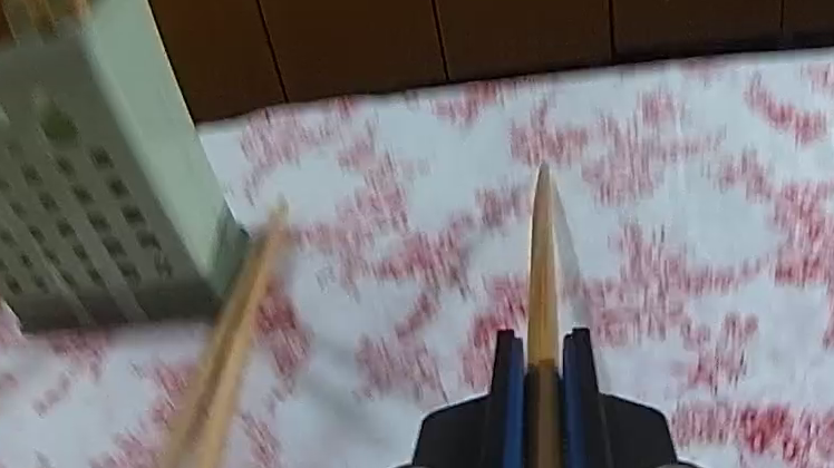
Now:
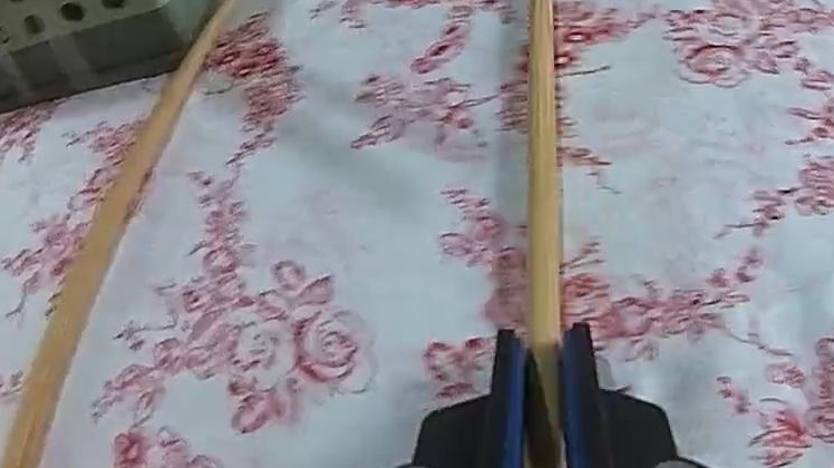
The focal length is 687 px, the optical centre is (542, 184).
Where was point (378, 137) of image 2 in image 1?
[373, 391]
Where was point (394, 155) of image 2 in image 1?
[385, 407]
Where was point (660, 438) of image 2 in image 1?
on the gripper
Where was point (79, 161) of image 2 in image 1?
[145, 390]
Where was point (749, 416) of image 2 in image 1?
out of view
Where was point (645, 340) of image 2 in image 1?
out of view
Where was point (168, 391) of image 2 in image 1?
out of view
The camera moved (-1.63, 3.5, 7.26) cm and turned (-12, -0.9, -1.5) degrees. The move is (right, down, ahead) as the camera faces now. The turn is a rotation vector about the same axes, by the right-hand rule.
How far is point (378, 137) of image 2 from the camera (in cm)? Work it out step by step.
Same point in image 1: (373, 391)
Lens distortion: too large to triangulate
Depth ≈ 17.3 cm
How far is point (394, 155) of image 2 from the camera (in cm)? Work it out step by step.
Same point in image 1: (385, 407)
Lens distortion: too large to triangulate
Depth ≈ 16.9 cm
